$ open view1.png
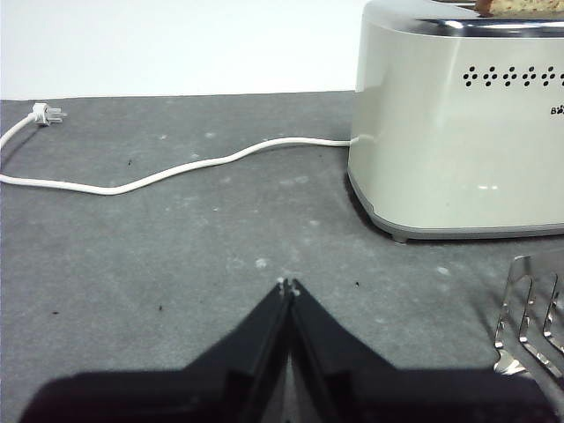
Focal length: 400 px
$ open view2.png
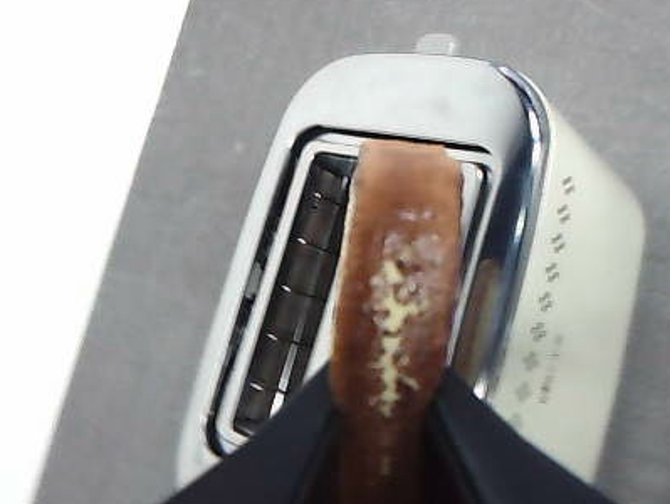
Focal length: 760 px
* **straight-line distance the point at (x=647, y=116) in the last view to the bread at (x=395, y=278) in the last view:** 42.4 centimeters
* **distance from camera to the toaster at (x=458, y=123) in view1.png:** 28.0 centimeters
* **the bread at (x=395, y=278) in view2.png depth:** 10.3 centimeters
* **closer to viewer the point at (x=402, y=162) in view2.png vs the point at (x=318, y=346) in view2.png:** The point at (x=402, y=162) in view2.png
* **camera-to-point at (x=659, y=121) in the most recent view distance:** 46.5 centimeters
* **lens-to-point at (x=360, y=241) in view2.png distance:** 10.4 centimeters
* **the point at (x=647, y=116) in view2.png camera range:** 47.1 centimeters
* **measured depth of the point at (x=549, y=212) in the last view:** 32.3 centimeters
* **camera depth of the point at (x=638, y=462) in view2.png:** 43.0 centimeters
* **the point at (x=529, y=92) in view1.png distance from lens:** 26.9 centimeters
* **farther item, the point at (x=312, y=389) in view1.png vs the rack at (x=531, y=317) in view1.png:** The rack at (x=531, y=317) in view1.png
